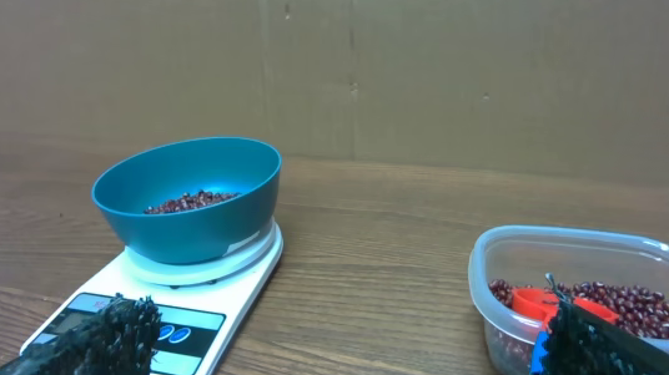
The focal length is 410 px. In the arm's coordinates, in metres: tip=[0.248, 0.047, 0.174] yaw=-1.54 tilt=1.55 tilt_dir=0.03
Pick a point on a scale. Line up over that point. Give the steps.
Scale: pixel (205, 293)
Going straight down, the gripper lands: below the image
Offset right in the image ~ -0.131 m
Offset up in the image ~ 0.192 m
Image right, in the arm's axes = (cos(yaw), sin(yaw)) = (cos(-1.54), sin(-1.54)) = (0.031, -1.000)
Image up, in the arm's axes = (-sin(yaw), cos(yaw)) = (1.000, 0.031)
Move = offset right * image right + offset up * image up = -0.131 * (0.031, -1.000) + 0.192 * (1.000, 0.031) = (0.188, 0.137) m
Target = tip + move = (0.248, 0.047) + (0.188, 0.137) = (0.436, 0.184) m
Distance to move = sqrt(0.188**2 + 0.137**2) = 0.233 m
Lined up before moving (within 0.02 m)? 0.233 >= 0.02, so no
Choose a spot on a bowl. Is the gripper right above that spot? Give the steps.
Bowl: pixel (219, 165)
Going straight down, the gripper lands: below the image
Offset right in the image ~ -0.158 m
Offset up in the image ~ 0.344 m
Image right, in the arm's axes = (cos(yaw), sin(yaw)) = (cos(-1.54), sin(-1.54)) = (0.031, -1.000)
Image up, in the arm's axes = (-sin(yaw), cos(yaw)) = (1.000, 0.031)
Move = offset right * image right + offset up * image up = -0.158 * (0.031, -1.000) + 0.344 * (1.000, 0.031) = (0.339, 0.169) m
Target = tip + move = (0.248, 0.047) + (0.339, 0.169) = (0.587, 0.216) m
Distance to move = sqrt(0.339**2 + 0.169**2) = 0.379 m
Lined up (within 0.02 m)? 0.379 >= 0.02, so no
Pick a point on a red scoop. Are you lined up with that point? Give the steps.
Red scoop: pixel (536, 303)
Going straight down, the gripper lands: below the image
Offset right in the image ~ 0.120 m
Offset up in the image ~ 0.142 m
Image right, in the arm's axes = (cos(yaw), sin(yaw)) = (cos(-1.54), sin(-1.54)) = (0.031, -1.000)
Image up, in the arm's axes = (-sin(yaw), cos(yaw)) = (1.000, 0.031)
Move = offset right * image right + offset up * image up = 0.120 * (0.031, -1.000) + 0.142 * (1.000, 0.031) = (0.146, -0.116) m
Target = tip + move = (0.248, 0.047) + (0.146, -0.116) = (0.394, -0.069) m
Distance to move = sqrt(0.146**2 + (-0.116)**2) = 0.186 m
Lined up (within 0.02 m)? 0.186 >= 0.02, so no
